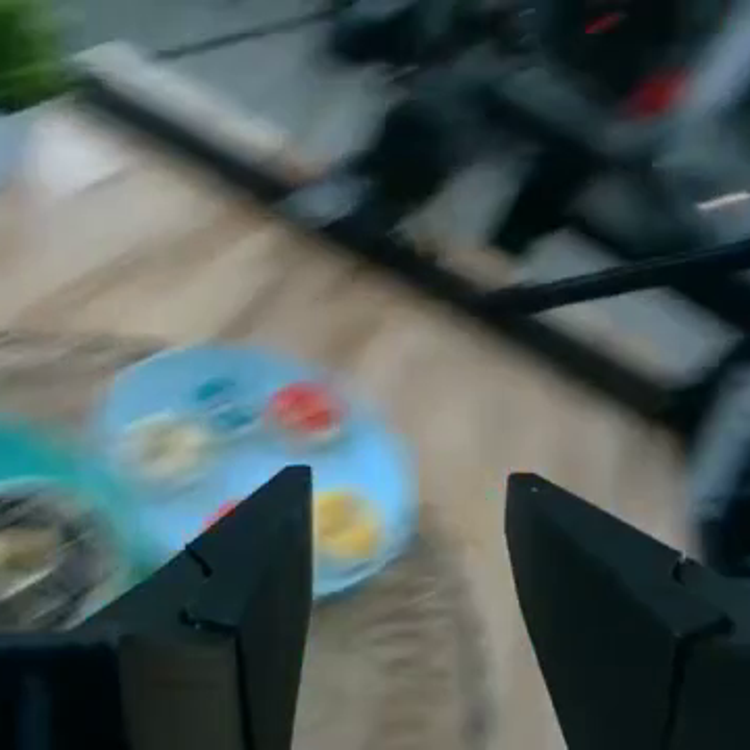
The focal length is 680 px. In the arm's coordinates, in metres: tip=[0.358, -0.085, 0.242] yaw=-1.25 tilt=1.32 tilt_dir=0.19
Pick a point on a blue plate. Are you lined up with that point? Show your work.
Blue plate: at (169, 401)
Going straight down, the gripper lands: below the picture
Gap right in the picture ≈ -0.034 m
Gap up in the picture ≈ 0.239 m
Picture right, in the arm's axes = (cos(yaw), sin(yaw)) = (cos(-1.25), sin(-1.25)) = (0.315, -0.949)
Picture up, in the arm's axes = (-sin(yaw), cos(yaw)) = (0.949, 0.315)
Move = gap right · picture right + gap up · picture up = -0.034 · (0.315, -0.949) + 0.239 · (0.949, 0.315) = (0.216, 0.108) m
Target = tip + move = (0.358, -0.085) + (0.216, 0.108) = (0.574, 0.023) m
Length of the move = √(0.216² + 0.108²) = 0.241 m
Lined up (within 0.02 m)? 0.241 ≥ 0.02, so no
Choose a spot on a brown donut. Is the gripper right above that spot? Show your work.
Brown donut: at (19, 546)
Going straight down, the gripper lands: below the picture
Gap right in the picture ≈ -0.072 m
Gap up in the picture ≈ 0.104 m
Picture right, in the arm's axes = (cos(yaw), sin(yaw)) = (cos(-1.25), sin(-1.25)) = (0.315, -0.949)
Picture up, in the arm's axes = (-sin(yaw), cos(yaw)) = (0.949, 0.315)
Move = gap right · picture right + gap up · picture up = -0.072 · (0.315, -0.949) + 0.104 · (0.949, 0.315) = (0.076, 0.101) m
Target = tip + move = (0.358, -0.085) + (0.076, 0.101) = (0.434, 0.016) m
Length of the move = √(0.076² + 0.101²) = 0.126 m
Lined up (within 0.02 m)? 0.126 ≥ 0.02, so no
